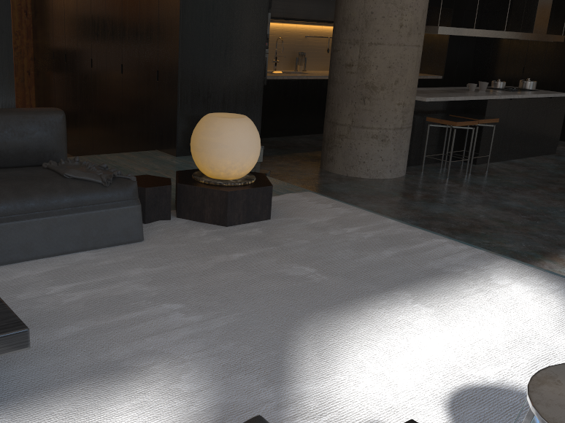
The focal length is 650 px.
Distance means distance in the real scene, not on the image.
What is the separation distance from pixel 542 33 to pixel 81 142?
22.5 ft

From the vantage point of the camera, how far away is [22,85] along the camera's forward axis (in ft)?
27.9

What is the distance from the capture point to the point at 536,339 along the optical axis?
284 centimetres

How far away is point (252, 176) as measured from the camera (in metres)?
4.37

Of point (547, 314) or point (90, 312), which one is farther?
point (547, 314)

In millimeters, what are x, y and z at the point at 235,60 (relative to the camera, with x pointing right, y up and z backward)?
(-453, 1442, -6225)

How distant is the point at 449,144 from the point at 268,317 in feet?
21.4

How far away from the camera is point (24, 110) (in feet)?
12.0

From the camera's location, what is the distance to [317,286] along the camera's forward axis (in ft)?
10.5

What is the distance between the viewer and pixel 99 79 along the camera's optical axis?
708 centimetres

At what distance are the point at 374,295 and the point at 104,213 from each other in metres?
1.49

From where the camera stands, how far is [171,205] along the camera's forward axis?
4.46m

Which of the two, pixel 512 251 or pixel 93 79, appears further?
pixel 93 79

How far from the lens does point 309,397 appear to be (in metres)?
2.23

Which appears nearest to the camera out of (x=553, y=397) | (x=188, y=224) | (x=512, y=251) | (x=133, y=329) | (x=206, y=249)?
(x=553, y=397)

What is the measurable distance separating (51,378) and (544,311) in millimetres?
2262

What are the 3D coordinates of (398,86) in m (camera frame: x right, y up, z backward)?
(1.33, 1.44, -7.61)

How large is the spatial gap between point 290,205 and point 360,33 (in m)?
3.54

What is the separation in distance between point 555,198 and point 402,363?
5675 mm

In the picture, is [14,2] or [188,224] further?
[14,2]

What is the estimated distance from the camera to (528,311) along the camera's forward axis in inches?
123

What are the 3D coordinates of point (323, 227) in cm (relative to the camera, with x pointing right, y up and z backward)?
(26, -10, -419)

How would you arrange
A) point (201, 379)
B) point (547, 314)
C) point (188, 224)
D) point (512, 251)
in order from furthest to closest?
point (512, 251), point (188, 224), point (547, 314), point (201, 379)
